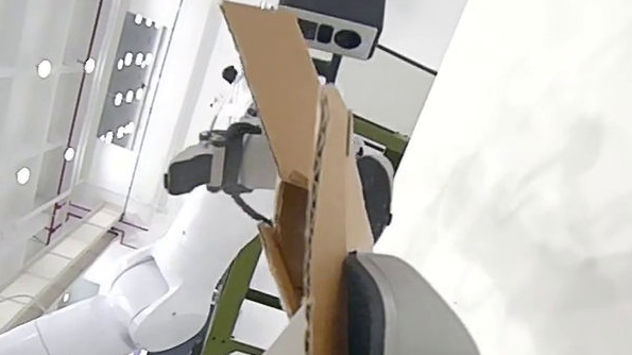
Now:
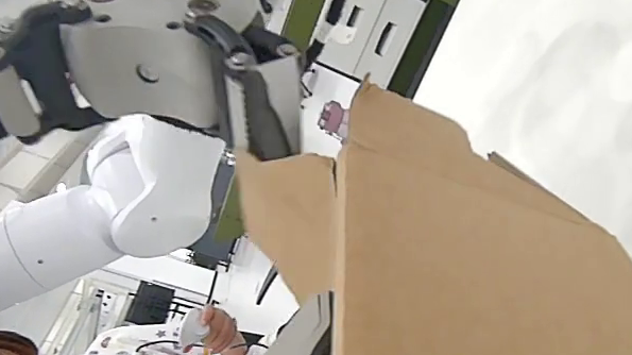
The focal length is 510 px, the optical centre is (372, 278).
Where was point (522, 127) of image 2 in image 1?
[458, 231]
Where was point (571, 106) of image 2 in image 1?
[490, 213]
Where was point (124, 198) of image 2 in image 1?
[145, 301]
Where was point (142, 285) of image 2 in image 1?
out of view
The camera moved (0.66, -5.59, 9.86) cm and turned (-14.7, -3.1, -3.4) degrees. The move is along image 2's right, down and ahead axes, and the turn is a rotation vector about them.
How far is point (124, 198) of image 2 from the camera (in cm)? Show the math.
In image 1: (145, 301)
Lens distortion: small
Corrected for the turn = (145, 301) rotated by (14.7, 3.1, 3.4) degrees = (175, 157)
Shift in x = 175 - 124 = 51 px
Pixels from centre = 175 - 372 = -197 px
Depth = (focal length * move right - pixels from centre * move ahead) / shift = (510 * 0.66 - (-197) * 9.86) / 51 = (336.6 - (-1942.42)) / 51 = 2279.02 / 51 = 44.7 cm
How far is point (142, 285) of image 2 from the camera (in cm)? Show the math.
In image 1: out of view, so can't triangulate
Depth by eye ≈ 517.1 cm
